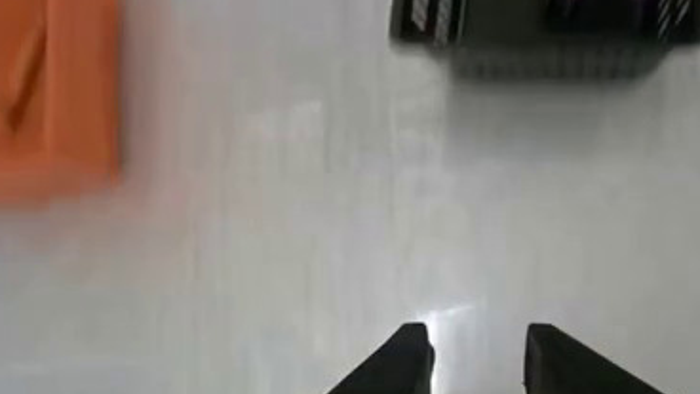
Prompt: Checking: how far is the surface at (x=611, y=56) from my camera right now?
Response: about 219 mm

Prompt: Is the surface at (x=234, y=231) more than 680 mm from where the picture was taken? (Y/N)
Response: N

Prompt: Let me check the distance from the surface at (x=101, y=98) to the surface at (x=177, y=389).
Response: about 143 mm

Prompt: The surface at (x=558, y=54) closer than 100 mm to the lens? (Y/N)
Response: N

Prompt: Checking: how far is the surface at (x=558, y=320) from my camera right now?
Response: about 237 mm

